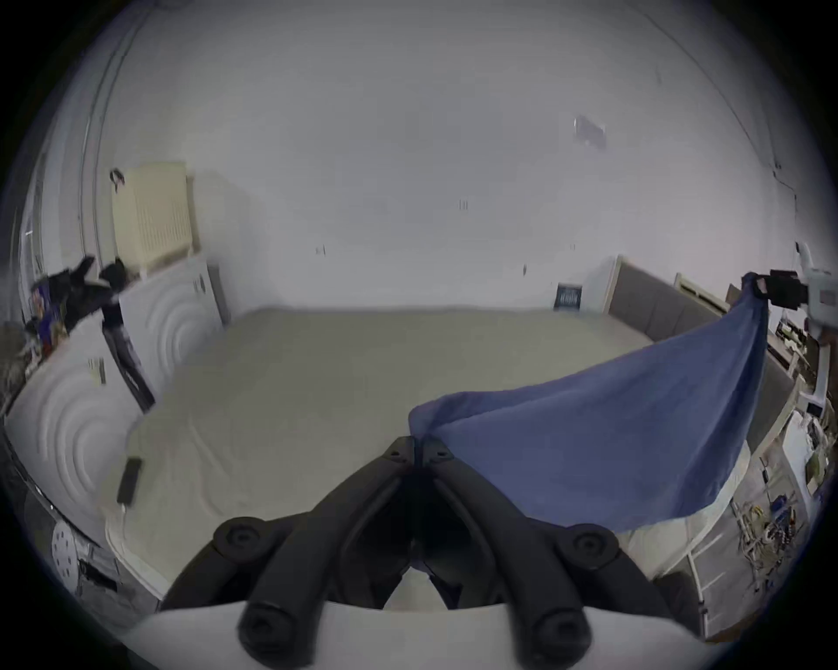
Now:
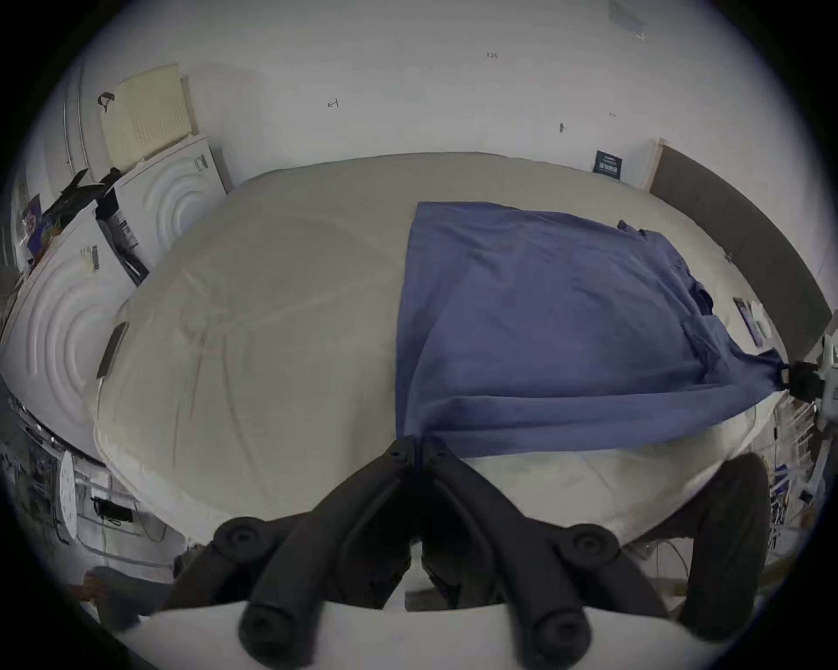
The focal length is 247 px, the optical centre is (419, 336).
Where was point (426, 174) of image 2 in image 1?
[400, 353]
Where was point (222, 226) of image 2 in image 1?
[222, 381]
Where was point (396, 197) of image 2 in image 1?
[373, 394]
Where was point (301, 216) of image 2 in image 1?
[294, 404]
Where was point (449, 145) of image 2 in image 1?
[423, 299]
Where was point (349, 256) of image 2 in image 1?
[337, 469]
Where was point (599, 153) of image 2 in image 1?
[559, 287]
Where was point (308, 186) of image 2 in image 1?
[298, 354]
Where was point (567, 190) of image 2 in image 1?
[523, 357]
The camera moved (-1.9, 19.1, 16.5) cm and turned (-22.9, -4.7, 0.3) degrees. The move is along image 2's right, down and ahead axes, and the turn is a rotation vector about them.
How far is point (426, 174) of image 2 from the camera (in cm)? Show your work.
Same point in image 1: (400, 353)
Lens distortion: too large to triangulate
Depth ≈ 59.5 cm
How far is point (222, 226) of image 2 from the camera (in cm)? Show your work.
Same point in image 1: (222, 381)
Lens distortion: too large to triangulate
Depth ≈ 49.8 cm
